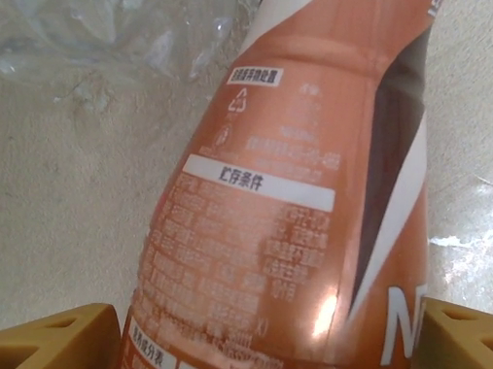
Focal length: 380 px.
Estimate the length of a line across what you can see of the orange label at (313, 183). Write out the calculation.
True span ≈ 4.3 cm
Edge pixels: (174, 172), (426, 192)
Apparent span = √((426 - 174)² + (192 - 172)²) = 253 px
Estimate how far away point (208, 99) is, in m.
0.108
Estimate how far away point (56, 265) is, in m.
0.124
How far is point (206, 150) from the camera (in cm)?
6.2
